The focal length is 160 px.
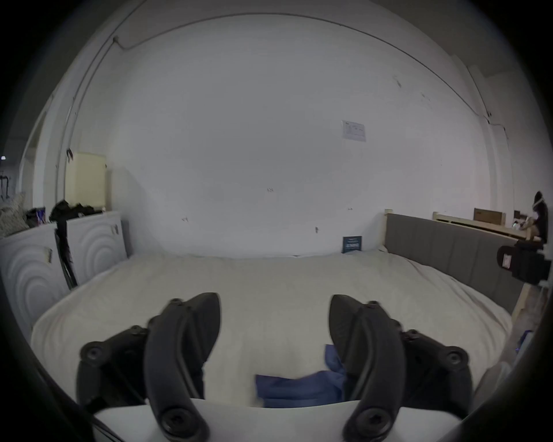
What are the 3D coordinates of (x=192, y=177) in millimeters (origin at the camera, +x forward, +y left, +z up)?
(1061, 609, 319)

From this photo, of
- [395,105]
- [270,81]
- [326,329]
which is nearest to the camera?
[326,329]

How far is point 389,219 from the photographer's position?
1076 millimetres

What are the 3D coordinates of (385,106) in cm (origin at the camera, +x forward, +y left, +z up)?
(106.0, -101.6, 108.1)

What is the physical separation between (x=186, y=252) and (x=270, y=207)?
0.735 metres

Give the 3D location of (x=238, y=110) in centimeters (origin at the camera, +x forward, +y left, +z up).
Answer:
(100.8, 28.4, 82.0)

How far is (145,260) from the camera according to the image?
0.843 metres

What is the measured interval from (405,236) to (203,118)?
1677mm

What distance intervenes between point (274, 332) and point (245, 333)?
0.283 feet

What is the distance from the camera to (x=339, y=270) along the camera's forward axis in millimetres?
847

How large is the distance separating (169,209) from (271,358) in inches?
46.97

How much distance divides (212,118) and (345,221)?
1.271 m

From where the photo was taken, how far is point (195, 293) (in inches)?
23.52

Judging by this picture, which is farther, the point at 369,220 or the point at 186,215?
the point at 369,220

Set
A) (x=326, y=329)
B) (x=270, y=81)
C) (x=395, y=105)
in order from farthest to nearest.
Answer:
(x=395, y=105) > (x=270, y=81) > (x=326, y=329)

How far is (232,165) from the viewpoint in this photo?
1.070m

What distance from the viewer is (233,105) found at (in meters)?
0.998

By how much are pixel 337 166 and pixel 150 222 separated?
60.48 inches

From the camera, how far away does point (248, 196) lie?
3.634 ft

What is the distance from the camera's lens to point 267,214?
3.715ft

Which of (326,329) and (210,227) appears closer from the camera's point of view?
(326,329)

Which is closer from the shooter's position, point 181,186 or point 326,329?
point 326,329

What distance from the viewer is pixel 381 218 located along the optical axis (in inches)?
47.13
